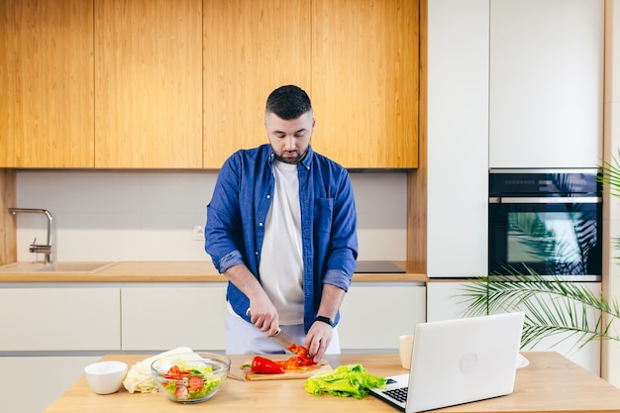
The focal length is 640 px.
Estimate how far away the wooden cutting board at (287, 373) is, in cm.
169.2
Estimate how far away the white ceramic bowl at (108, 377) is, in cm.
154.7
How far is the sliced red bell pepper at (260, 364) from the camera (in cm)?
170.0
